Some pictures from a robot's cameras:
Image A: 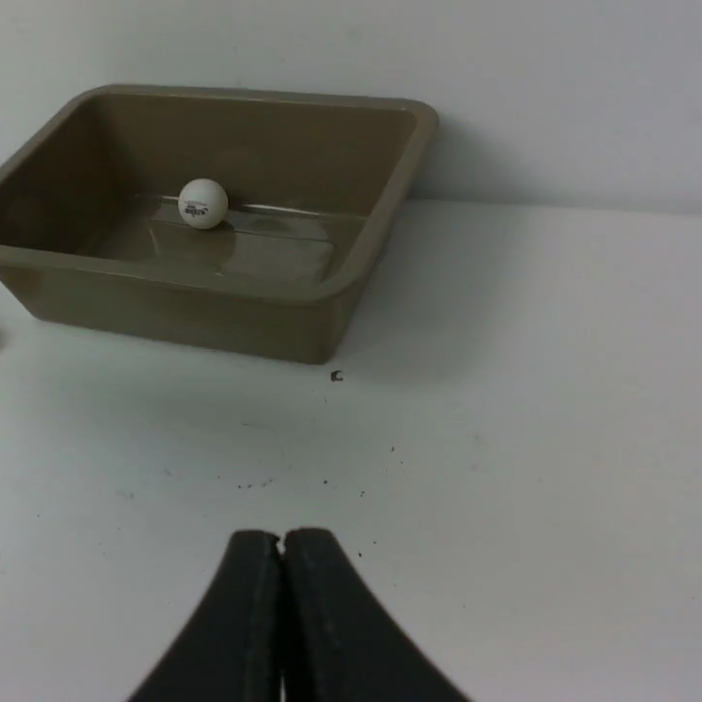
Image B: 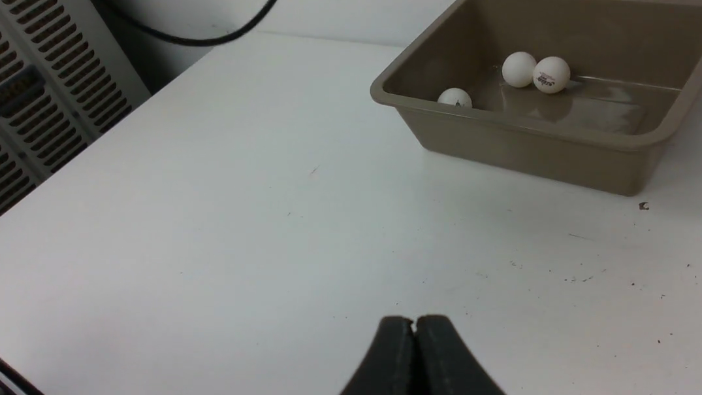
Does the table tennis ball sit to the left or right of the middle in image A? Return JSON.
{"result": "left"}

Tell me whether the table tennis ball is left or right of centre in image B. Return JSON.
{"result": "right"}

